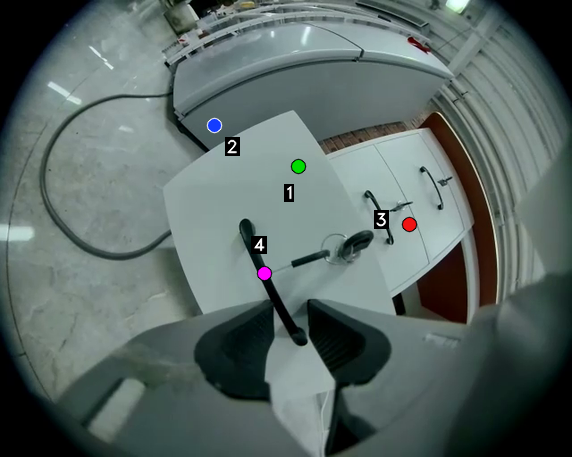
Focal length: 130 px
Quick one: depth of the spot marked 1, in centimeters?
around 11.5 cm
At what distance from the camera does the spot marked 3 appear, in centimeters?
around 22.3 cm
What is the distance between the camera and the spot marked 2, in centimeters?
around 35.9 cm
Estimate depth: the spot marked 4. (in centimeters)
around 11.2 cm
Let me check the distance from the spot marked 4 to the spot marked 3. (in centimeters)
around 29.4 cm
